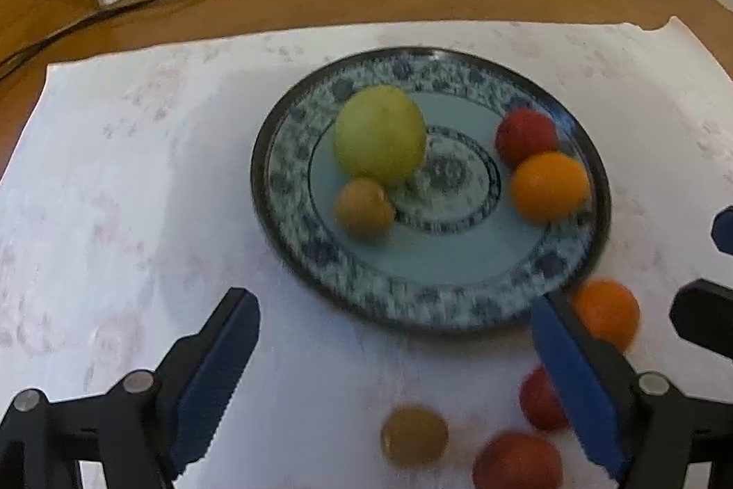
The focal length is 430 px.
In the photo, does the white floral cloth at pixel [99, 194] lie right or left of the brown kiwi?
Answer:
left
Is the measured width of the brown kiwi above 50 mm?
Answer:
no
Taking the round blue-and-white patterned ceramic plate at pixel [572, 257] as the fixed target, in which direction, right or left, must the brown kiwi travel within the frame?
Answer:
right
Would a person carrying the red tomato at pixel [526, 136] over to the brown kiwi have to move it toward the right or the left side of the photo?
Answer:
left
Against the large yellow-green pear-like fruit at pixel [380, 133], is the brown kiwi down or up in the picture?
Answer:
down
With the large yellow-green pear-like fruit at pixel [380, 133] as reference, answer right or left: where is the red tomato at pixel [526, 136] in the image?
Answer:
right
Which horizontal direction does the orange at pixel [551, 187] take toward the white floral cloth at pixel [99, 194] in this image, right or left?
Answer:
left
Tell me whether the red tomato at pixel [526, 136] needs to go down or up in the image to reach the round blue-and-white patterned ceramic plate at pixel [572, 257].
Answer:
down
